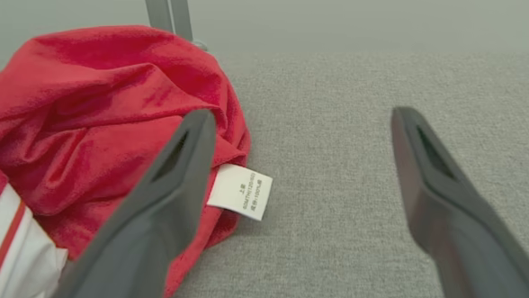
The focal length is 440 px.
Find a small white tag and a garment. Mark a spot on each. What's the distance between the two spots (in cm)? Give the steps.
Small white tag: pixel (239, 193), depth ≈ 24.4 cm
Garment: pixel (0, 167), depth ≈ 22.2 cm
Gap across the image ≈ 12.1 cm
Depth gap = 24.4 - 22.2 = 2.2 cm
Distance = sqrt(gap across the image^2 + depth gap^2) = sqrt(12.1^2 + 2.2^2) = 12.3 cm
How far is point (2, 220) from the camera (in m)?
0.20
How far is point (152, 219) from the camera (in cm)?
7.7
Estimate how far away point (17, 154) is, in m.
0.22
